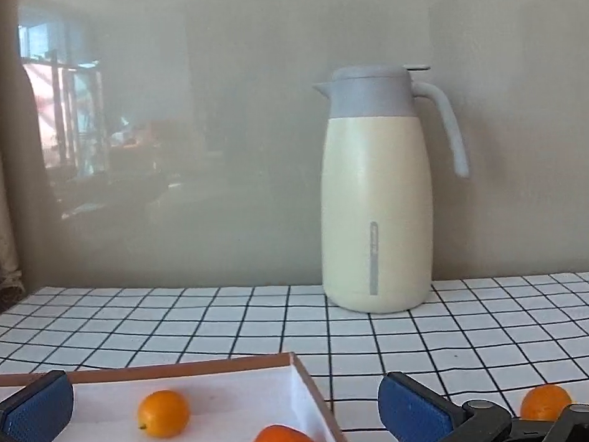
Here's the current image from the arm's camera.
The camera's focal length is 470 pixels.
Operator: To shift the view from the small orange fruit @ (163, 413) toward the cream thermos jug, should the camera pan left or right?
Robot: right
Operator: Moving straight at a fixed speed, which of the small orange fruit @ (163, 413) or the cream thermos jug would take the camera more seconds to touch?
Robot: the cream thermos jug
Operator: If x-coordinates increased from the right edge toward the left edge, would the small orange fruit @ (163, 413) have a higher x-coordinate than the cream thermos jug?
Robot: yes
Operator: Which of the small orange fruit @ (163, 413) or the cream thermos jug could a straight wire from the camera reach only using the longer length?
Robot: the cream thermos jug
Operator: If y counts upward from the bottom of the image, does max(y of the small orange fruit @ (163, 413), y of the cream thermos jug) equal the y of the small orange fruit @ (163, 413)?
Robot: no
